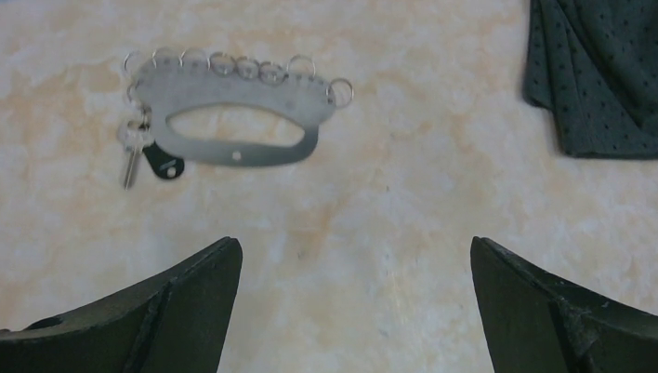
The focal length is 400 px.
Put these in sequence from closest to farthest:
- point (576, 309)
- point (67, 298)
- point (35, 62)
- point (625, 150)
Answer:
point (576, 309) < point (67, 298) < point (35, 62) < point (625, 150)

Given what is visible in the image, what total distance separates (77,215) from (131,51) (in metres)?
0.132

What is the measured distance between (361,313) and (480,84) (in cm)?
23.7

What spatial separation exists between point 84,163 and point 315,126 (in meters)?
0.169

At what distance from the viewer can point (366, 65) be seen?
355 mm

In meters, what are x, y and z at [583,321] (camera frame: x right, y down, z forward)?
(0.049, 0.026, 0.074)

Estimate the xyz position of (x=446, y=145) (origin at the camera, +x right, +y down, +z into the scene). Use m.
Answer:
(0.103, -0.036, 0.345)

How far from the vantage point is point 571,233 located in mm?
340

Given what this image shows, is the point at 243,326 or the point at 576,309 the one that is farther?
the point at 243,326

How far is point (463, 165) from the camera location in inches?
13.47

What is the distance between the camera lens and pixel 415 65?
36.4cm

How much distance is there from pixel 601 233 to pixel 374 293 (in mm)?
222

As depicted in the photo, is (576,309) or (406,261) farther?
(406,261)

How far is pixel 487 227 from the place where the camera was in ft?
1.080

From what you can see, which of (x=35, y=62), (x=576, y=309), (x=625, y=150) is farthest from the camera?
(x=625, y=150)

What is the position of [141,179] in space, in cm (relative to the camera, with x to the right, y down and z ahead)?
(-13.4, -0.5, 29.7)

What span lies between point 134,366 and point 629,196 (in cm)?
43.1

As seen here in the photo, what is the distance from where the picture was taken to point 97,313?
0.274 feet

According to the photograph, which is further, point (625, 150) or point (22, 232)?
point (625, 150)

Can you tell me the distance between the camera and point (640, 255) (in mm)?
346

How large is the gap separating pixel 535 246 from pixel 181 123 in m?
0.306

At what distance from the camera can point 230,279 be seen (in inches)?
5.47

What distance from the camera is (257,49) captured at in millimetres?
342
